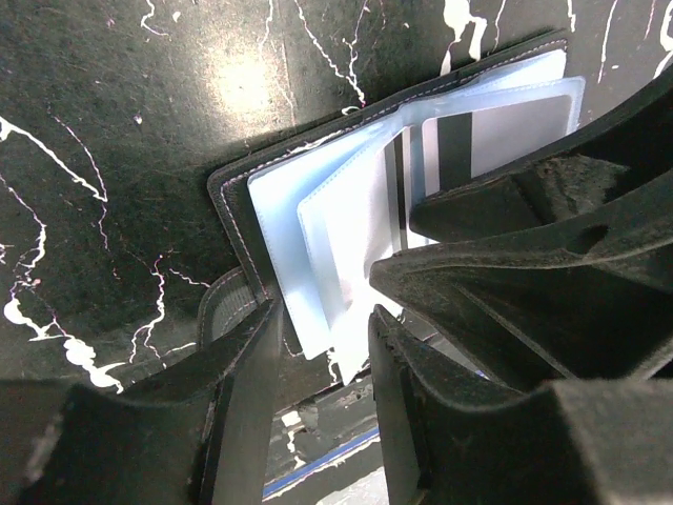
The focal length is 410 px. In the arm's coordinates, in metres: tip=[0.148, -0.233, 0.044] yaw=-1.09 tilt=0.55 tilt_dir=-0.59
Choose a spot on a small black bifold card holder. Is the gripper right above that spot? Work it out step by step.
Small black bifold card holder: at (236, 200)
Going straight down, the gripper lands at: (298, 273)
Gap right in the image ≈ -0.019 m
Gap up in the image ≈ 0.035 m
Image right, in the arm's axes = (cos(yaw), sin(yaw)) = (cos(-1.09), sin(-1.09)) = (0.462, -0.887)
Image up, in the arm's axes = (-sin(yaw), cos(yaw)) = (0.887, 0.462)
Move = gap right × image right + gap up × image up = -0.019 × (0.462, -0.887) + 0.035 × (0.887, 0.462) = (0.022, 0.033) m
Goal = tip + move = (0.148, -0.233) + (0.022, 0.033) = (0.170, -0.200) m
Distance to move = √(0.022² + 0.033²) = 0.040 m
Lined up (within 0.02 m)? 0.040 ≥ 0.02, so no
